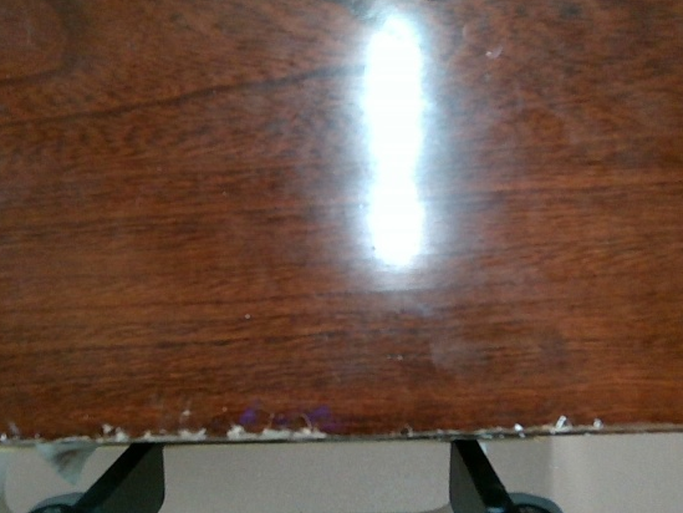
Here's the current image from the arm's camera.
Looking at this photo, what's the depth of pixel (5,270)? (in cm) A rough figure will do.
11 centimeters
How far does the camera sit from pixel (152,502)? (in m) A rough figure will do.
0.14 meters
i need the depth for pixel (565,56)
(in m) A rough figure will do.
0.13 meters
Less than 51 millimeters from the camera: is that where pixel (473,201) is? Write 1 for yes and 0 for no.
0
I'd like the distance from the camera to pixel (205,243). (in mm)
114 millimeters
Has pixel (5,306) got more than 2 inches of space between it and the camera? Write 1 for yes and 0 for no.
1
